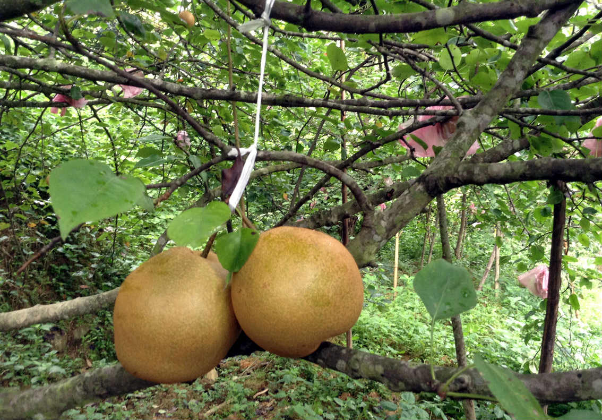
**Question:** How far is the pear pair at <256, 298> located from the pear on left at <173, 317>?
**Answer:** 6.8 cm

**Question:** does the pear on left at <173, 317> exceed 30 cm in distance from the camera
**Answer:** yep

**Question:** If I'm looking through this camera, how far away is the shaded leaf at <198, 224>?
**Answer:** 34.5 cm

